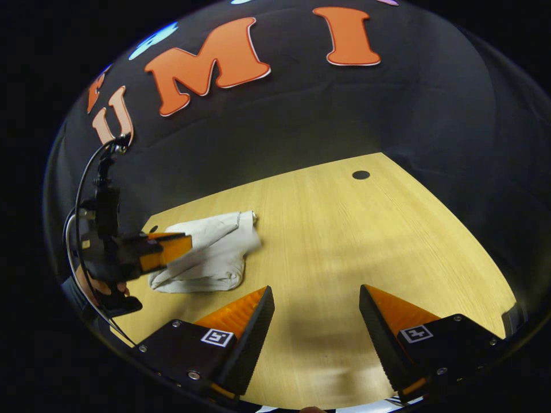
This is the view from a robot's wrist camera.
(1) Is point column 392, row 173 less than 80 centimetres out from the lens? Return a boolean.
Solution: true
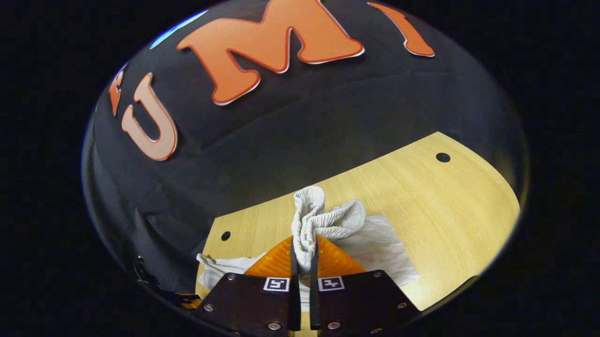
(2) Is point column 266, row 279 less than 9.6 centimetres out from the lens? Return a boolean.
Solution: true
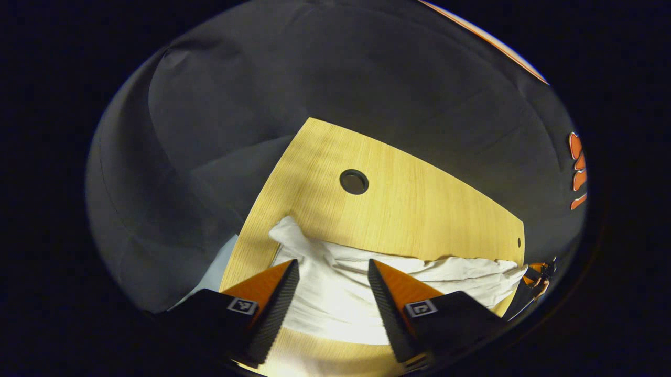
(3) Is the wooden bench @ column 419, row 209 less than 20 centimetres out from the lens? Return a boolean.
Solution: false
